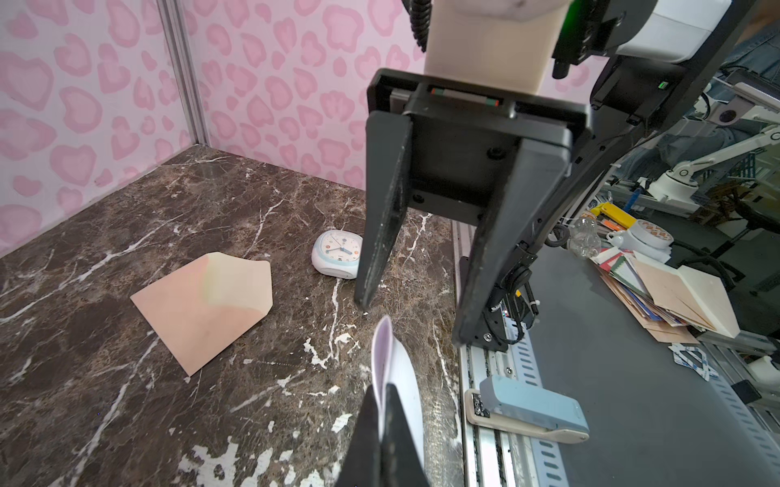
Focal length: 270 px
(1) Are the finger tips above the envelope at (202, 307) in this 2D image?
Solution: No.
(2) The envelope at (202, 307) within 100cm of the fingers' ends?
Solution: Yes.
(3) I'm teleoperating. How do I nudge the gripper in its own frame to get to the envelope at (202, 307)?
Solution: 25.5cm to the left; 17.1cm down; 26.0cm forward.
